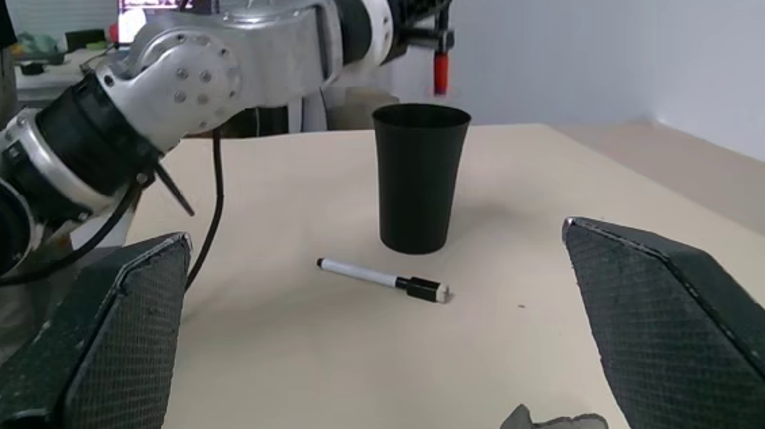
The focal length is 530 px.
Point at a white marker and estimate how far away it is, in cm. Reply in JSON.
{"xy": [432, 291], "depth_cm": 39.6}
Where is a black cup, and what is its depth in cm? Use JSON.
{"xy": [417, 215], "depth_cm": 44.9}
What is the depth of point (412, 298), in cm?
40.3
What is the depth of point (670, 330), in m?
0.071
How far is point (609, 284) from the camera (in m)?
0.087
